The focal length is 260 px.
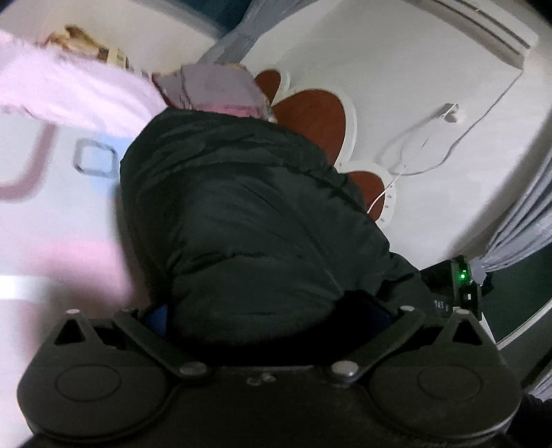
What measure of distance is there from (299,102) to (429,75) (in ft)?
2.65

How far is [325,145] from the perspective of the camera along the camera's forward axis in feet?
4.36

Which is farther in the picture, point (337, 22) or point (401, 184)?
point (337, 22)

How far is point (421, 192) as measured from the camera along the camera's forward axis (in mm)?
1108

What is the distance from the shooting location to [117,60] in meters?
0.80

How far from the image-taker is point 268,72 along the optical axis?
1.57 metres

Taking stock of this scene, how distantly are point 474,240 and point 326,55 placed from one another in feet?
4.76

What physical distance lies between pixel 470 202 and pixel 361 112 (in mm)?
773

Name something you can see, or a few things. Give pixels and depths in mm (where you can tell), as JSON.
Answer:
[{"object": "heart-shaped headboard", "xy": [310, 117], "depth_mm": 1375}, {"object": "patterned bed sheet", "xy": [51, 207]}]

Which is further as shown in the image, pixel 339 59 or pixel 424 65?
pixel 339 59

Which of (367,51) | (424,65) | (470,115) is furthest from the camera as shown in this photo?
(367,51)

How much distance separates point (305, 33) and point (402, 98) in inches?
37.68

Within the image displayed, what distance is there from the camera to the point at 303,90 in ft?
4.62

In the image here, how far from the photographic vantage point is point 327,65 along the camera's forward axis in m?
1.40

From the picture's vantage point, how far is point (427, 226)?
1092 mm

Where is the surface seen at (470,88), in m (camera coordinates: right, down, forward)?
(1.052, -0.781, 0.888)

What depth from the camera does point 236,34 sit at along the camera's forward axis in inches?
50.00

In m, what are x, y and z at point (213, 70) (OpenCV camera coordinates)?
(-0.356, -0.986, 1.279)
